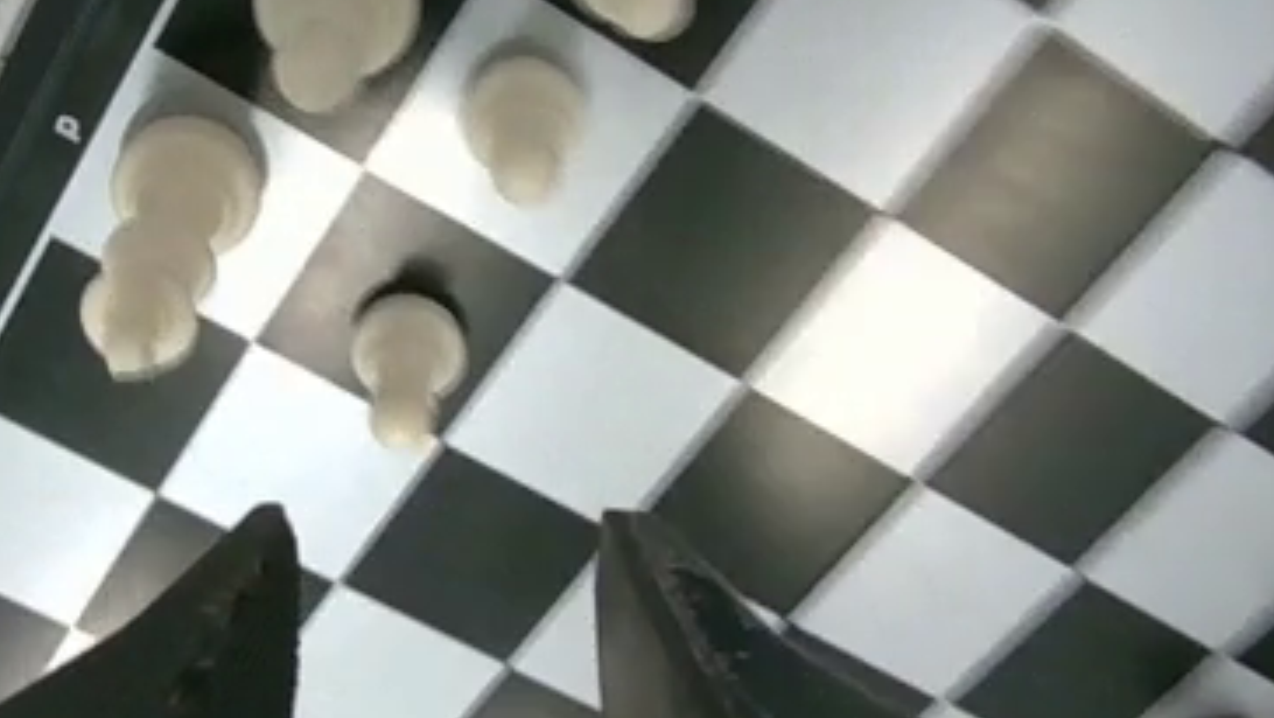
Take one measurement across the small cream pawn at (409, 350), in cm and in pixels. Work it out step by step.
Real size: about 2.1 cm
Endpoints: (409, 295), (409, 450)
Size in pixels = 450 - 295 = 155 px
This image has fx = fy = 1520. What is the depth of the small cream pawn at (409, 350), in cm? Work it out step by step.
Distance = focal length * real size / size in pixels = 1520 * 2.1 / 155 = 20.6 cm
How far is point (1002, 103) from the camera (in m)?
0.196
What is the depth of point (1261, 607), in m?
0.237
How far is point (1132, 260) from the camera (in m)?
0.207
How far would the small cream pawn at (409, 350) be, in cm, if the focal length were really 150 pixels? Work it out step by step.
Distance = focal length * real size / size in pixels = 150 * 2.1 / 155 = 2.0 cm
